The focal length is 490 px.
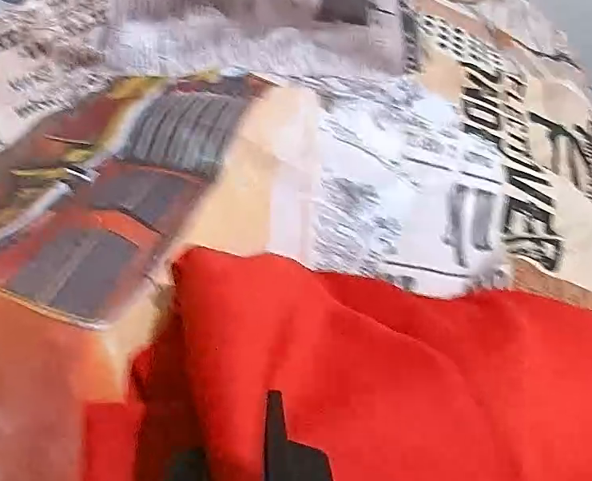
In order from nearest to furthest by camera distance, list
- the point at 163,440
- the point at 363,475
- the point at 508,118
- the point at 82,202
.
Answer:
the point at 363,475
the point at 163,440
the point at 82,202
the point at 508,118

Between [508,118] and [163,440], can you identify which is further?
[508,118]

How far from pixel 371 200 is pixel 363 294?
9.6 centimetres

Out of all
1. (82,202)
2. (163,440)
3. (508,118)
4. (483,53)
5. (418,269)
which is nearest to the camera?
(163,440)

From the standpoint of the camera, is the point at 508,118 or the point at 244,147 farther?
the point at 508,118

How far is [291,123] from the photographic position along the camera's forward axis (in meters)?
0.289

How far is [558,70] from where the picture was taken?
520 millimetres

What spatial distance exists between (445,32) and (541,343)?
1.276 ft

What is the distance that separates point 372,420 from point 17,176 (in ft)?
0.655

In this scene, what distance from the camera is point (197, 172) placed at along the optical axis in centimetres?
26.3

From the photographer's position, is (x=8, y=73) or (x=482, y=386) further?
(x=8, y=73)

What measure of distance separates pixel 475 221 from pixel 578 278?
0.078m

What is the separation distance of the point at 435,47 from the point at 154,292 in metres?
0.387

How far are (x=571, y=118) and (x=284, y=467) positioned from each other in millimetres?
508

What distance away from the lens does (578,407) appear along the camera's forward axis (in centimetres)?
17.3

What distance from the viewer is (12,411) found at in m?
0.140

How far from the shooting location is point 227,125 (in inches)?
10.95

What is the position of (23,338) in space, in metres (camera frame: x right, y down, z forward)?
(-0.102, 0.036, 0.160)

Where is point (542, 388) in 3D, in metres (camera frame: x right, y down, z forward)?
(0.100, 0.056, 0.172)

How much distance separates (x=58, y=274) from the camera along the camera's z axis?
186 millimetres

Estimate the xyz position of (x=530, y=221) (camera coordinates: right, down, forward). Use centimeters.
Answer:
(15.4, -1.5, 29.5)

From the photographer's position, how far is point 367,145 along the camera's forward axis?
0.297m

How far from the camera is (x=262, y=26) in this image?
1.166 feet
